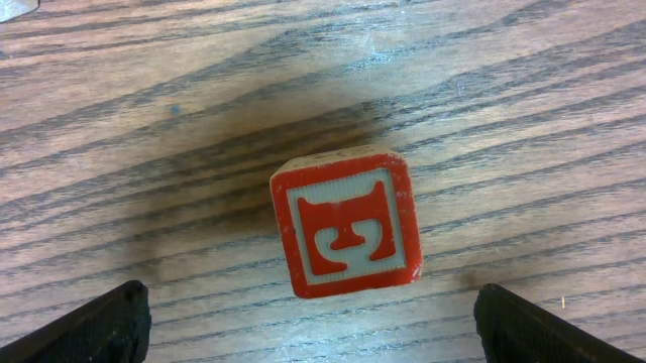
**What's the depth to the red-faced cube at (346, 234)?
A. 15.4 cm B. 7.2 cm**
B. 7.2 cm

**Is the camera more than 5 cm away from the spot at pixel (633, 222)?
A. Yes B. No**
A. Yes

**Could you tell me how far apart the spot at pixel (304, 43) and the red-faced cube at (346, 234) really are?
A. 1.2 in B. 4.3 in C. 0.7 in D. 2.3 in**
D. 2.3 in

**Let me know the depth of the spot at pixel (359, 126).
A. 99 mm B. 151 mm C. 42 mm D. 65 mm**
A. 99 mm

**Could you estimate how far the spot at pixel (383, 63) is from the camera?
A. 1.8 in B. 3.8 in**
B. 3.8 in

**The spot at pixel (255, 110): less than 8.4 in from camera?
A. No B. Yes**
B. Yes

